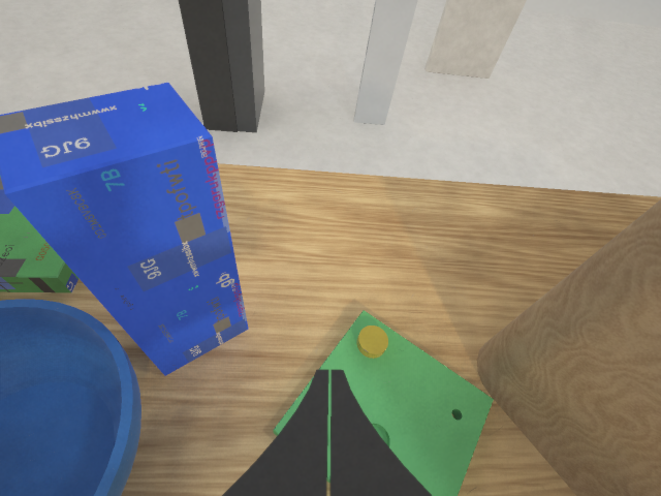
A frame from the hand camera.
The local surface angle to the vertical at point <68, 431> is 90°.
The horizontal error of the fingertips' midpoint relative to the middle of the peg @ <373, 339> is 2.6 inches.
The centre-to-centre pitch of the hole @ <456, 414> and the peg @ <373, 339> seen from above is 2.6 inches.
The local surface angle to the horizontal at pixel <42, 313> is 85°.
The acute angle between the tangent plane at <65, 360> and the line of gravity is 34°.
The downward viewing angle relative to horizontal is 52°.
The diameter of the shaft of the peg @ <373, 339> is 0.8 inches.
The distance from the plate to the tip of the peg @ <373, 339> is 0.3 inches.
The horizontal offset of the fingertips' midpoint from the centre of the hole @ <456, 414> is 3.6 inches.
